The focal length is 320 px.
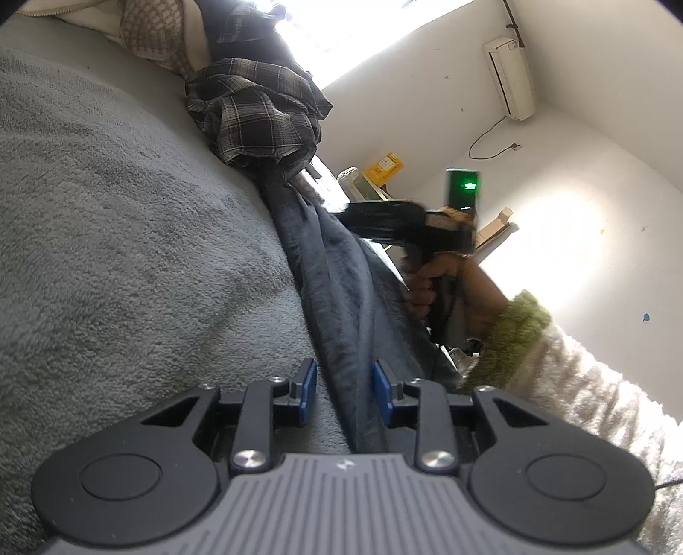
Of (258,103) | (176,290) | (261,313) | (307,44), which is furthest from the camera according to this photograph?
(307,44)

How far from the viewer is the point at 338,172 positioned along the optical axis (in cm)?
230.6

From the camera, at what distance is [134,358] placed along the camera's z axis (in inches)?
3.02

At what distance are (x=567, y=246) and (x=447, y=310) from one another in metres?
2.019

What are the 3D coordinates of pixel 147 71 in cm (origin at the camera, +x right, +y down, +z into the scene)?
(-21.4, -24.4, 23.4)

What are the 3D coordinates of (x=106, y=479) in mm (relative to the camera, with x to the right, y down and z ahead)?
(-51, 40, 46)

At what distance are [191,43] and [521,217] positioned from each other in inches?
90.83

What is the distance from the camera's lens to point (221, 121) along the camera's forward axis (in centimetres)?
25.2

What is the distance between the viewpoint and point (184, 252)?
0.428ft

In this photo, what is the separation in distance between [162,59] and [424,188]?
2.559 meters

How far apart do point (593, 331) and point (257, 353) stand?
6.546ft

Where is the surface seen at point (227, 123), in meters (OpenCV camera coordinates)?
(-0.108, -0.160, 0.254)

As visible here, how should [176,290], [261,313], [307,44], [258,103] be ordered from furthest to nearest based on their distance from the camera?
[307,44] > [258,103] > [261,313] > [176,290]

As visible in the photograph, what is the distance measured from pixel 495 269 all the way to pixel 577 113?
1779 mm

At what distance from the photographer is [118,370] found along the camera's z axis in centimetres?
6.9

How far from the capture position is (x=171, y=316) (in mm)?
101

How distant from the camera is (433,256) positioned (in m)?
0.303

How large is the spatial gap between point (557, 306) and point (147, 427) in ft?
6.809

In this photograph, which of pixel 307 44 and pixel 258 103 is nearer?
pixel 258 103

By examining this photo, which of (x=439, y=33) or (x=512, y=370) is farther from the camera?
(x=439, y=33)

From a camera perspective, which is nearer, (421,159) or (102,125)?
(102,125)

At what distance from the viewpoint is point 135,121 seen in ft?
0.503

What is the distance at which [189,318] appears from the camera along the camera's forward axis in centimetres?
10.9
